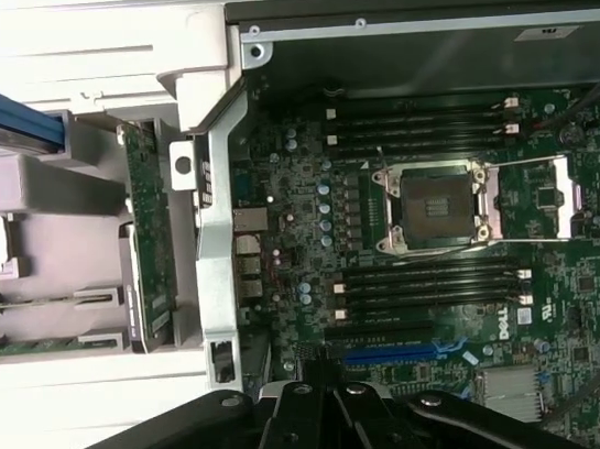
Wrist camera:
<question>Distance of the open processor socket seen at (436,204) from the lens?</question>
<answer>0.355m</answer>
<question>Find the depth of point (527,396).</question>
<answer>0.353m</answer>
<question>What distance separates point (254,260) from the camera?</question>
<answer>0.339m</answer>
